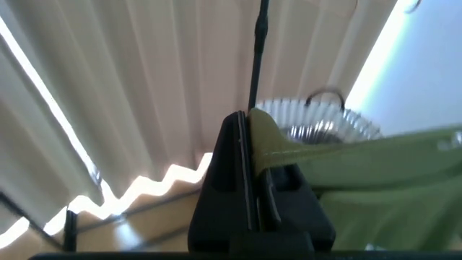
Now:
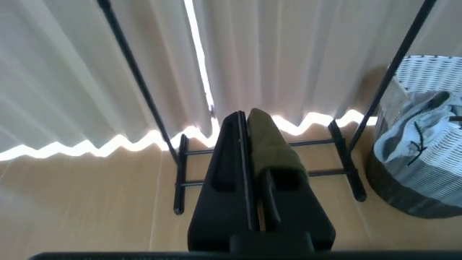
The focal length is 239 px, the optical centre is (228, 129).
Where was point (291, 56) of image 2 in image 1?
[167, 113]
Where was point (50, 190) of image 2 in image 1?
out of view
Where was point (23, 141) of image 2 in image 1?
out of view
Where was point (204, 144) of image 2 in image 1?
[97, 216]
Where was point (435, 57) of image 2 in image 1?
[281, 102]
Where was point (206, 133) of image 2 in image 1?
[97, 202]
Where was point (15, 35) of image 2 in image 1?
out of view
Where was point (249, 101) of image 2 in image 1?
[137, 160]
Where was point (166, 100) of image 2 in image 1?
[35, 179]
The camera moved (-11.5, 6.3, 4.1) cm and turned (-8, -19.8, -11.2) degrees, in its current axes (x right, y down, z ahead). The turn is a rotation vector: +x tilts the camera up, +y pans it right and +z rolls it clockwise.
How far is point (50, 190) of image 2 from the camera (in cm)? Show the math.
Same point in image 1: out of view, so can't triangulate
Depth by eye ≈ 110.9 cm
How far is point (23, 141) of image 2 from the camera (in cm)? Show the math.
Same point in image 1: out of view, so can't triangulate
Depth by eye ≈ 117.6 cm
